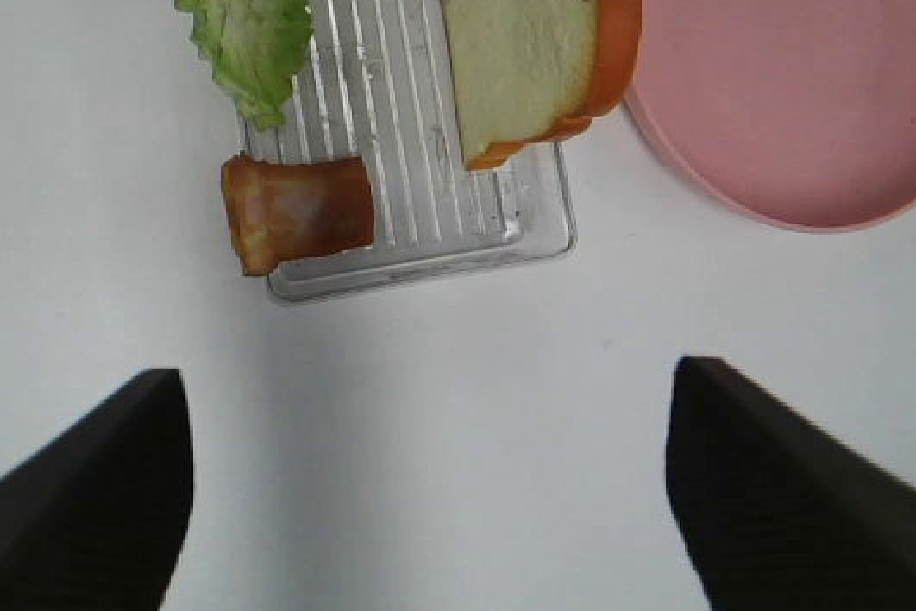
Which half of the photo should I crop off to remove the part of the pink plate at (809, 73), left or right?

right

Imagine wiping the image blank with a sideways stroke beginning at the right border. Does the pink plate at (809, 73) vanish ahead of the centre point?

yes

